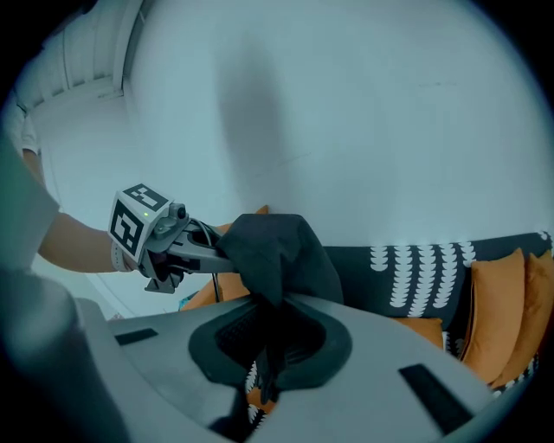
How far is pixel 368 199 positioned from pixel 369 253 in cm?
16.0

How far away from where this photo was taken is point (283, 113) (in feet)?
0.91

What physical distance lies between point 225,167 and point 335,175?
15.88 inches

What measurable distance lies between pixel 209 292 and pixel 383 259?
818mm

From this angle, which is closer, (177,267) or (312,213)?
(177,267)

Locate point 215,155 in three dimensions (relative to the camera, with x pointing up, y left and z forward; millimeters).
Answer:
(272, 254, 468)

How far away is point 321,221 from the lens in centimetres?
39.0

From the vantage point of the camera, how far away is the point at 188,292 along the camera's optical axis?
1016 millimetres

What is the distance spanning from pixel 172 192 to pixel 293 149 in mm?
1030

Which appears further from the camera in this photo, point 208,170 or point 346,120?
point 208,170

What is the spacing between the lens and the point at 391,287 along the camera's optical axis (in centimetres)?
27.2

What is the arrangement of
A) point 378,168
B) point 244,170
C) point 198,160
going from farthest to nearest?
point 198,160
point 244,170
point 378,168

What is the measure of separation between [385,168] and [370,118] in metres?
0.11

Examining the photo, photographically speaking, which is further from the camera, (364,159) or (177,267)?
(364,159)

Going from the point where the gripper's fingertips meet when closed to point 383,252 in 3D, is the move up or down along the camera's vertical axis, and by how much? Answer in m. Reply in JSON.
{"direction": "down", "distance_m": 0.032}

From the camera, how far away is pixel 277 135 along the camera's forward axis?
32.0 centimetres

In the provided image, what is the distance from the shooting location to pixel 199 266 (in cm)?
15.0

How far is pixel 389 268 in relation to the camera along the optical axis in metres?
0.28

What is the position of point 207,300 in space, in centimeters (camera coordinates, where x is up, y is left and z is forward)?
(-44.1, 39.4, 61.8)

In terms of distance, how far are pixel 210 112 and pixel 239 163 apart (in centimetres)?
23.7

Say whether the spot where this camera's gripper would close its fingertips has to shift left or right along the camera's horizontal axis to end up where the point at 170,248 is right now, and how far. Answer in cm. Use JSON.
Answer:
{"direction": "left", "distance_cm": 12.1}

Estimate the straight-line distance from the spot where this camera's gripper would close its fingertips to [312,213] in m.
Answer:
0.32

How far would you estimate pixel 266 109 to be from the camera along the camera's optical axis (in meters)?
0.29

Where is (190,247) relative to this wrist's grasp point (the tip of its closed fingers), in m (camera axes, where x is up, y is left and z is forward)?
(0.020, 0.106, 0.043)

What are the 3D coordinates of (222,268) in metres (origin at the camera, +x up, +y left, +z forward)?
(-0.062, 0.074, 0.162)

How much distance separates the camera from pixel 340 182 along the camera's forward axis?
303 millimetres

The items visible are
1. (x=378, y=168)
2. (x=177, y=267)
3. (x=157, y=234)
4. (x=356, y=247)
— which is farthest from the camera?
(x=356, y=247)
